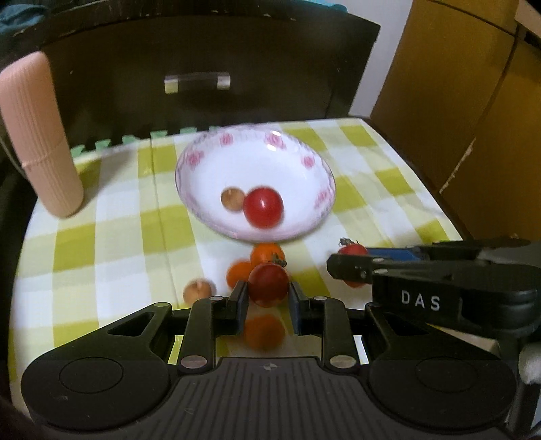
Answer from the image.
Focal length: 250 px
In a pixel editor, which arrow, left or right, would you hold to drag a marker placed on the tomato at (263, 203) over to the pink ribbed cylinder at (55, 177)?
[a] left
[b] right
[a] left
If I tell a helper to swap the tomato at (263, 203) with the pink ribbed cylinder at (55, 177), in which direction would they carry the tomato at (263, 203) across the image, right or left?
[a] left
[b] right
[a] left
